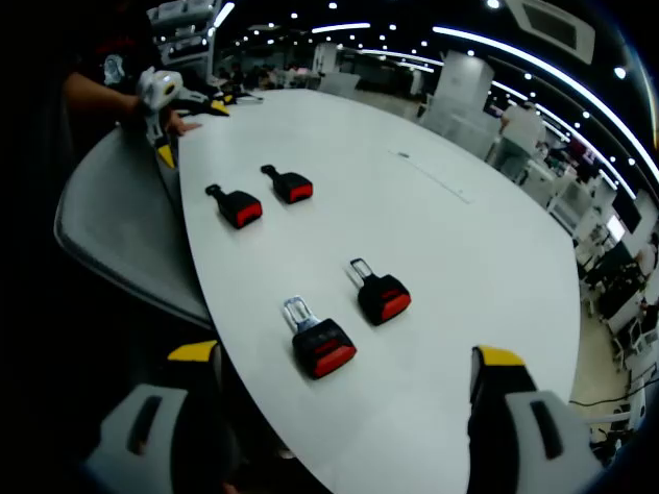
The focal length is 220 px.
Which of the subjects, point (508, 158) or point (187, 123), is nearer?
point (187, 123)

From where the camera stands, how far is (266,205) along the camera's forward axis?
356 mm

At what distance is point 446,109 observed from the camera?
1970 millimetres

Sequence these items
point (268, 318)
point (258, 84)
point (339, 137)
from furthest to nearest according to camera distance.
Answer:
point (258, 84) > point (339, 137) > point (268, 318)

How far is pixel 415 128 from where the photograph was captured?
0.971 metres

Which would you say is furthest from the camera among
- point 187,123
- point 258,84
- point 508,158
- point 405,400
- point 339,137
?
point 258,84

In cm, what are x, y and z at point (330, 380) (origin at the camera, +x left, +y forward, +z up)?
(0.0, 18.6, -13.0)

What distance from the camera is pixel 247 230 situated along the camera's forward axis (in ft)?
1.019

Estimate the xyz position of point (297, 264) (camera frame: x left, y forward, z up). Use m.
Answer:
(0.041, 0.281, -0.022)

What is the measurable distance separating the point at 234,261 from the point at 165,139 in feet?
0.884

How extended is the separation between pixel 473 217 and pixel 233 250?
1.641 ft

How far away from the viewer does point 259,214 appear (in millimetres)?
318

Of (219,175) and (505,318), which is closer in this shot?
(505,318)

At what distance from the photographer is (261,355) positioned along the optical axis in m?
0.194

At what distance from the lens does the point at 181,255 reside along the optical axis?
281 mm

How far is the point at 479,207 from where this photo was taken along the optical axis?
47.7 cm

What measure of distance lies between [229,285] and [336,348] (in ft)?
0.482

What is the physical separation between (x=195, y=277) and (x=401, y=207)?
37.6 cm

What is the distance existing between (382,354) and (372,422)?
2.98 inches

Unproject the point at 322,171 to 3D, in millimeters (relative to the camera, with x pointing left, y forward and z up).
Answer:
(15, 463, 165)

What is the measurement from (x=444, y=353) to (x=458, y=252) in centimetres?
19.3

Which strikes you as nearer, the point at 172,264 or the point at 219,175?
the point at 172,264

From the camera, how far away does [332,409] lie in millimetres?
166
